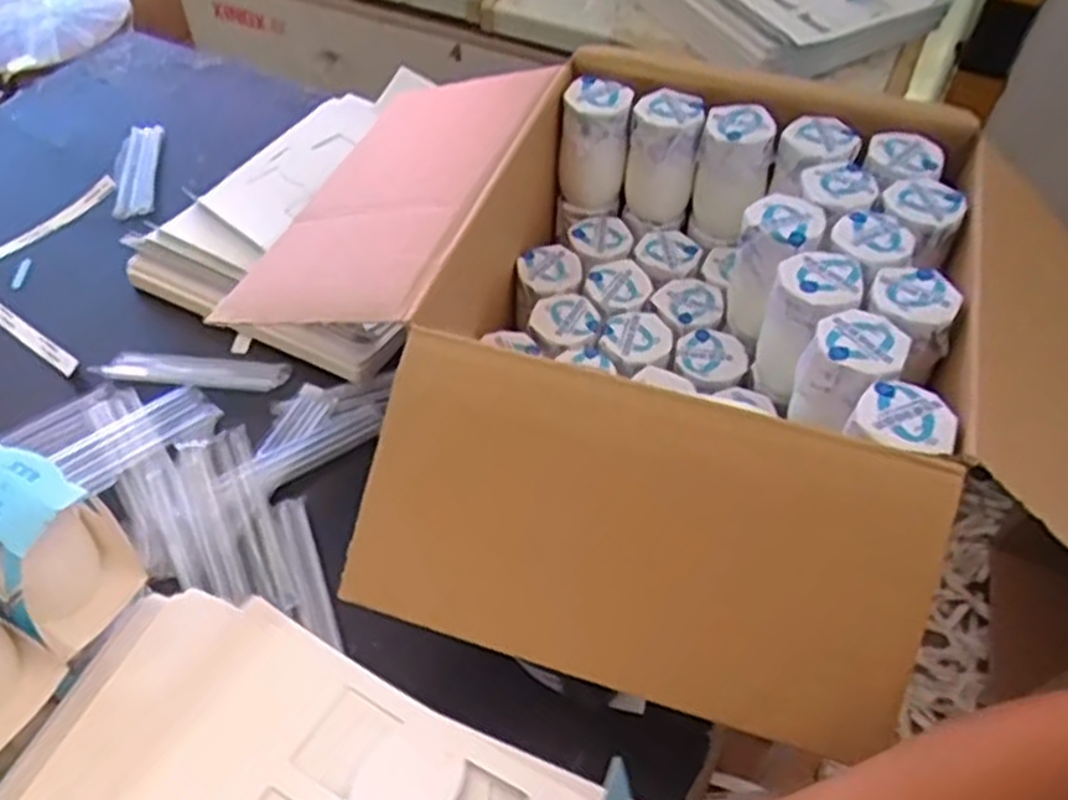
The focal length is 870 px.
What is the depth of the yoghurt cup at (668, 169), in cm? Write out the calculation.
Endpoints: (670, 88), (643, 232)
True span ≈ 12.0 cm
Span in the image = sqrt((670 - 643)^2 + (232 - 88)^2) = 147 px
Distance = focal length * true span / span in the image = 870 * 12.0 / 147 = 71.0 cm
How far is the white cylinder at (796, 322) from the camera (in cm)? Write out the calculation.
Endpoints: (851, 258), (753, 387)
True span ≈ 11.0 cm
Span in the image = sqrt((851 - 753)^2 + (387 - 258)^2) = 162 px
Distance = focal length * true span / span in the image = 870 * 11.0 / 162 = 59.1 cm
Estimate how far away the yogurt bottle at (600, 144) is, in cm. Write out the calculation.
Endpoints: (599, 77), (582, 210)
True span ≈ 11.1 cm
Span in the image = sqrt((599 - 582)^2 + (210 - 77)^2) = 134 px
Distance = focal length * true span / span in the image = 870 * 11.1 / 134 = 72.1 cm
